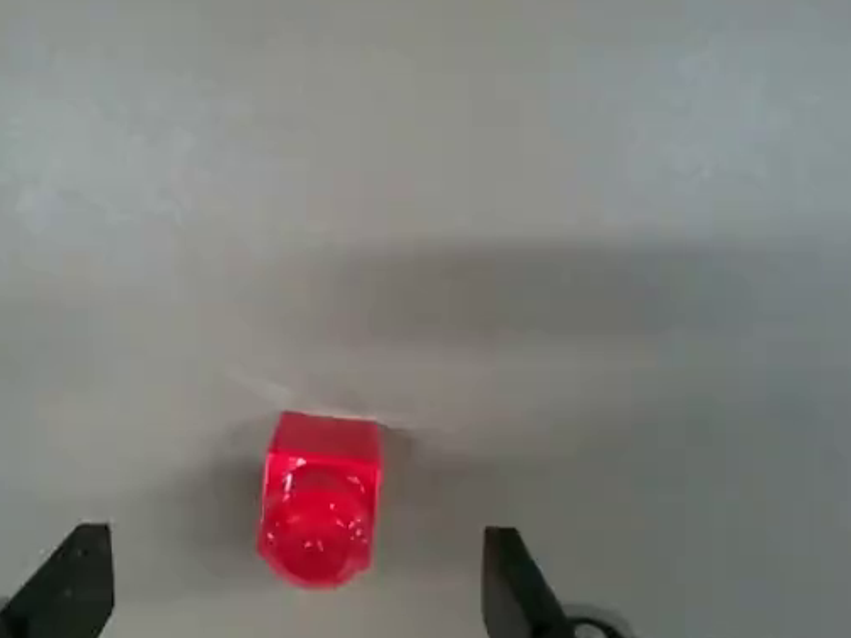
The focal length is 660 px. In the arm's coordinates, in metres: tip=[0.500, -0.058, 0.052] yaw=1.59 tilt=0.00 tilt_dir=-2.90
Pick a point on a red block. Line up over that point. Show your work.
Red block: at (322, 496)
Where the gripper would land: (302, 530)
Error right in the image ≈ 0.005 m
Error up in the image ≈ 0.007 m
Image right, in the arm's axes = (cos(yaw), sin(yaw)) = (cos(1.59), sin(1.59)) = (-0.019, 1.000)
Image up, in the arm's axes = (-sin(yaw), cos(yaw)) = (-1.000, -0.019)
Move = error right × image right + error up × image up = 0.005 × (-0.019, 1.000) + 0.007 × (-1.000, -0.019) = (-0.007, 0.005) m
New position = tip + move = (0.500, -0.058) + (-0.007, 0.005) = (0.493, -0.053) m
Length of the move = √((-0.007)² + 0.005²) = 0.009 m
Lined up before the move (within 0.02 m)? 0.009 < 0.02, so yes
